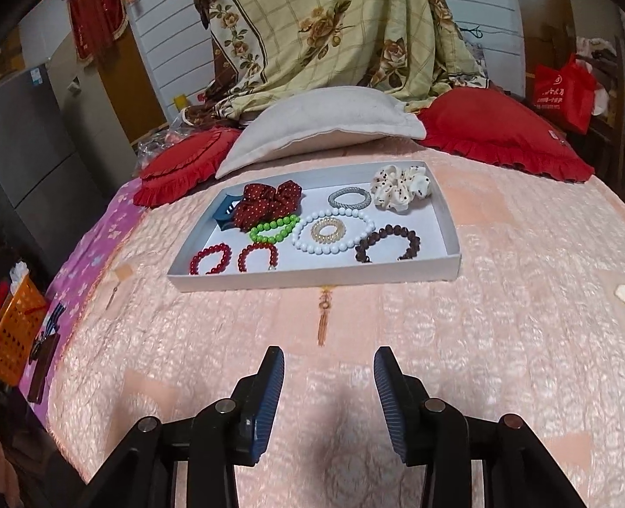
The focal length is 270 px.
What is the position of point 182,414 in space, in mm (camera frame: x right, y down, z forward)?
(-124, 145, 197)

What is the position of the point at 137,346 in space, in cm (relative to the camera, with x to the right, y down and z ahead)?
(-22.2, 10.8, 27.2)

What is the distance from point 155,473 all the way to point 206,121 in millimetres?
1082

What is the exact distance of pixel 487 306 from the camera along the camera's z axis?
0.672ft

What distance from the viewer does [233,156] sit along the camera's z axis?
0.530 meters

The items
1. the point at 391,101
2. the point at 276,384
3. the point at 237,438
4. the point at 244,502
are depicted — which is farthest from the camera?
the point at 391,101

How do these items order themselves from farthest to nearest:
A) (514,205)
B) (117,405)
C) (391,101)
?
(391,101)
(514,205)
(117,405)

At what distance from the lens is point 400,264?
0.233 metres

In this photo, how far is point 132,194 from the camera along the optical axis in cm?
73.5

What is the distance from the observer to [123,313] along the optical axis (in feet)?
1.066

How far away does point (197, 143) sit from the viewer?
1.927 ft

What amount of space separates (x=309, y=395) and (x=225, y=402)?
0.449 feet

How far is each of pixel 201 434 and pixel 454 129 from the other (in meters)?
0.566

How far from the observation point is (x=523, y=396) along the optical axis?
137 mm

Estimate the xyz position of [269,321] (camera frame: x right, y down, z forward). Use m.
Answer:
(-0.043, 0.065, 0.255)

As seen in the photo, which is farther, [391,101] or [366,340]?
[391,101]

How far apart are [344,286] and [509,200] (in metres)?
0.272

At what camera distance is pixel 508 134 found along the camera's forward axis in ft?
1.181

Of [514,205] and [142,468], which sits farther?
[514,205]

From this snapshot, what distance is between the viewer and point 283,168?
514 millimetres

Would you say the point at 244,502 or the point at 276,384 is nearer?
the point at 276,384

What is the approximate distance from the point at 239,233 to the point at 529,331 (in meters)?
0.373

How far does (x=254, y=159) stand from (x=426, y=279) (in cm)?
41.7
